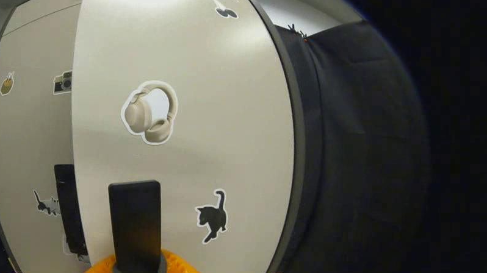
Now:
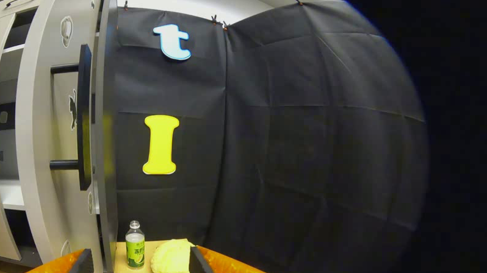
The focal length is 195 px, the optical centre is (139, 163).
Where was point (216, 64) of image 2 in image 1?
[309, 81]
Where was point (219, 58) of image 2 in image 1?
[310, 75]
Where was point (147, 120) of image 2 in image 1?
hidden
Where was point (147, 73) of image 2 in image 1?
hidden
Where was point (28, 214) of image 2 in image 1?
moved
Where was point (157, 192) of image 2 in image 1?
hidden
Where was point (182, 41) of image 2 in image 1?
hidden
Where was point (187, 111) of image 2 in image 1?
hidden
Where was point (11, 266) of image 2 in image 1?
out of view
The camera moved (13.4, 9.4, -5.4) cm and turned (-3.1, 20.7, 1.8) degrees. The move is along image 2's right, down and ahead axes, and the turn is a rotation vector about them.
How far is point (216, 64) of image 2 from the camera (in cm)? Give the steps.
In image 1: (309, 81)
Lens distortion: too large to triangulate
Depth by eye ≈ 82.8 cm
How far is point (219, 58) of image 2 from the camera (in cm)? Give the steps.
In image 1: (310, 75)
Lens distortion: too large to triangulate
Depth by eye ≈ 82.7 cm
